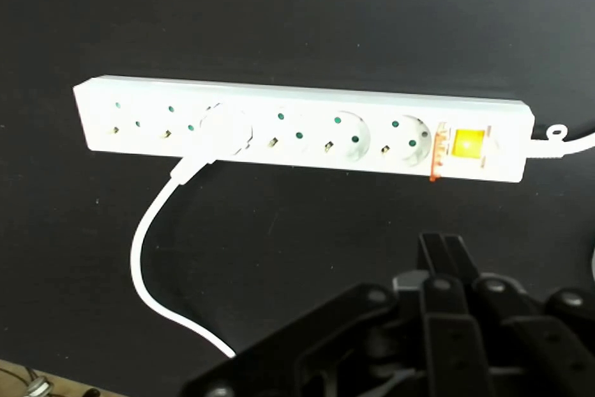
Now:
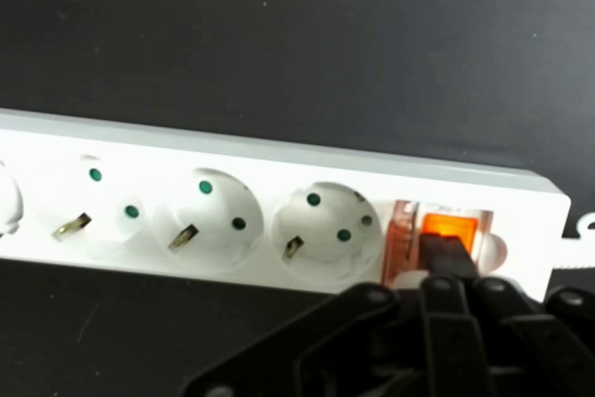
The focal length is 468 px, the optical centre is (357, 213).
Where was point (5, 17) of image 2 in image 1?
[226, 67]
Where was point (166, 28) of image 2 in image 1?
[308, 63]
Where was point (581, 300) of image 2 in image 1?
on the gripper
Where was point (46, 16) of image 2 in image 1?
[247, 64]
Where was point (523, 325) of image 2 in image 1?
on the gripper
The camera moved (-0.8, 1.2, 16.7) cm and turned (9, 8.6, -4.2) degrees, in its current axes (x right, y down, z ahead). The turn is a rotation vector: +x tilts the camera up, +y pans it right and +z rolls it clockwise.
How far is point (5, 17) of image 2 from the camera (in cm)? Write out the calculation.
In image 1: (226, 67)
Lens distortion: small
With the camera's turn undone = (226, 67) rotated by (-9, -8.6, 4.2) degrees = (162, 127)
Parallax in x = 162 - 5 = 157 px
Pixels from centre = 162 - 357 = -195 px
Depth = (focal length * move right - pixels from centre * move ahead) / parallax = (468 * (-0.8) - (-195) * 16.7) / 157 = (-374.4 - (-3256.5)) / 157 = 2882.1 / 157 = 18.4 cm
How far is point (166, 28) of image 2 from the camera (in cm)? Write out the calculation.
In image 1: (308, 63)
Lens distortion: small
With the camera's turn undone = (308, 63) rotated by (-9, -8.6, 4.2) degrees = (247, 132)
Parallax in y = 132 - 28 = 104 px
Pixels from centre = 132 - 213 = -81 px
Depth = (focal length * move down - pixels from centre * move ahead) / parallax = (468 * 1.2 - (-81) * 16.7) / 104 = (561.6 - (-1352.7)) / 104 = 1914.3 / 104 = 18.4 cm
